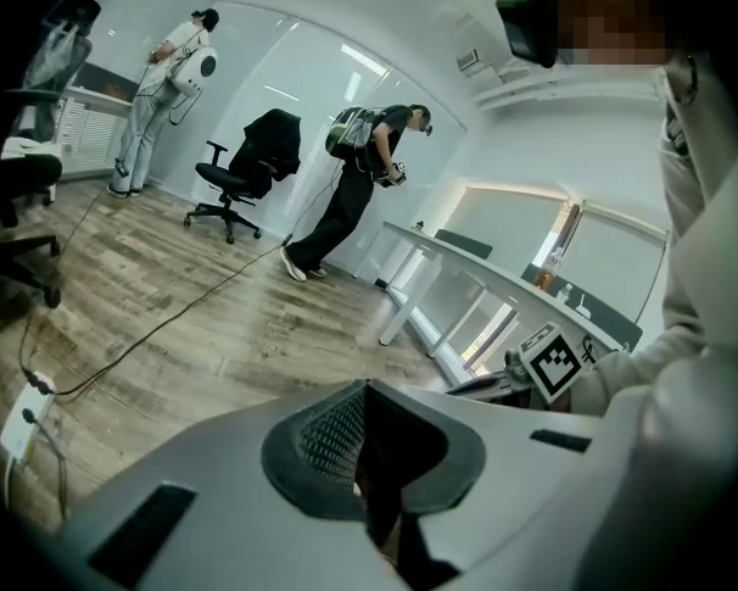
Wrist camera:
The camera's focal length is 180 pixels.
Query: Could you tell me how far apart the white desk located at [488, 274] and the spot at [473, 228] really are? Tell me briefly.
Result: Going straight from the white desk located at [488, 274] to the spot at [473, 228] covers 4.5 feet.
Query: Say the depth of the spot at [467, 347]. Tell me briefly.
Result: The depth of the spot at [467, 347] is 4.9 feet.
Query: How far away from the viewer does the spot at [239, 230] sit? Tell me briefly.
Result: The distance between the lens and the spot at [239, 230] is 4.7 feet.
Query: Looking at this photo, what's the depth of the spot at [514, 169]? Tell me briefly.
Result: From where the picture was taken, the spot at [514, 169] is about 4.2 feet away.
